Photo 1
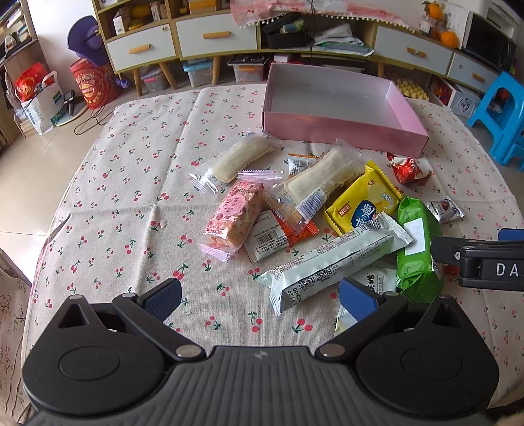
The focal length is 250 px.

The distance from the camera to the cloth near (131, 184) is 12.0 inches.
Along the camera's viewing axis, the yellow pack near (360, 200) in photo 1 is 9.1 inches out.
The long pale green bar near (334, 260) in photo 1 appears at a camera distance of 7.6 inches.
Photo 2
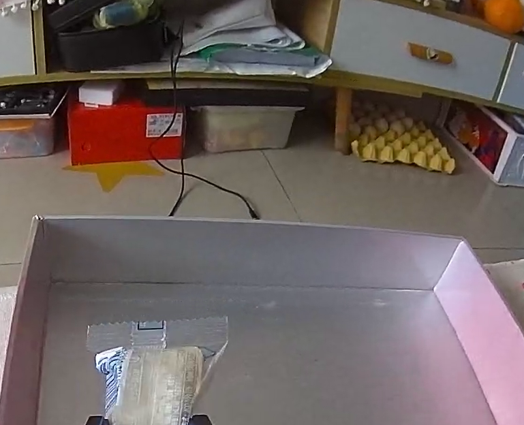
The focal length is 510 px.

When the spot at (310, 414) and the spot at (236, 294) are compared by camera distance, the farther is the spot at (236, 294).
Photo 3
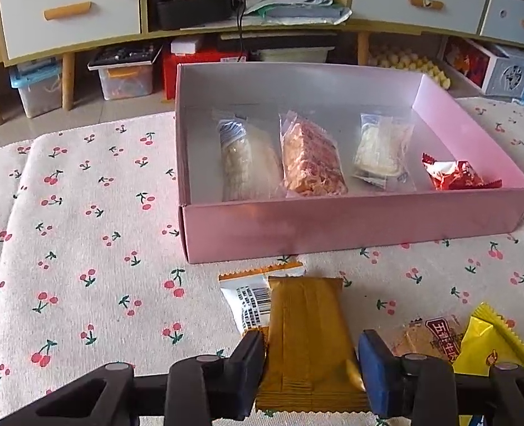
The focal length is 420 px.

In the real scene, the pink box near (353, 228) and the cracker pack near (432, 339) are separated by 3.3 inches, point to point.
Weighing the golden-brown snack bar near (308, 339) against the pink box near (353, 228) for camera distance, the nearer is the golden-brown snack bar.
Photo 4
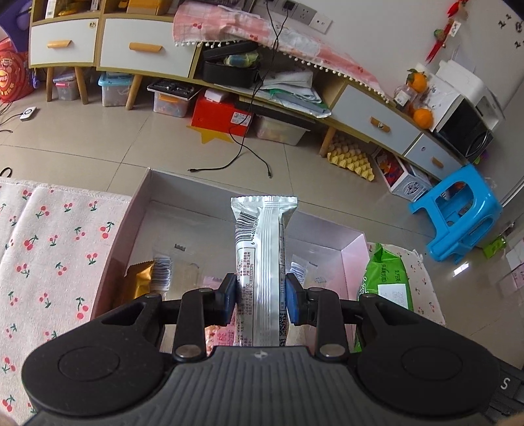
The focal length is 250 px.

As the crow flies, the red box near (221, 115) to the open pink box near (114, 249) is 32.3 inches.
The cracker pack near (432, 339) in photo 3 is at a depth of 7.5 inches.
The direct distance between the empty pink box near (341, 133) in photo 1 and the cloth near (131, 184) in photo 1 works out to 11.8 inches.
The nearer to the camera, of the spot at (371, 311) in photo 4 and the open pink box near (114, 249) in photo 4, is the spot at (371, 311) in photo 4.
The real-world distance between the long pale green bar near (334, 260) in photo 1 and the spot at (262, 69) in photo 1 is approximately 44.7 inches.
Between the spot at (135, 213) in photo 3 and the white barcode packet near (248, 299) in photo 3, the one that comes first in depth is the white barcode packet near (248, 299) in photo 3.
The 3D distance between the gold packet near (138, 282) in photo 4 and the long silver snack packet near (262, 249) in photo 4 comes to 3.8 inches.
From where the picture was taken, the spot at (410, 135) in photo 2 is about 49.8 inches away.
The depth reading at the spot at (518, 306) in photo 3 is 9.0 inches.
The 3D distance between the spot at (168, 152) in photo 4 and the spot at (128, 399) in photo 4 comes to 32.4 inches.
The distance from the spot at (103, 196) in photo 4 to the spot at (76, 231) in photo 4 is 1.9 inches.
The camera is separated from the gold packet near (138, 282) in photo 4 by 6.3 inches.
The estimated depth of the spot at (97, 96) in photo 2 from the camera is 35.7 inches.
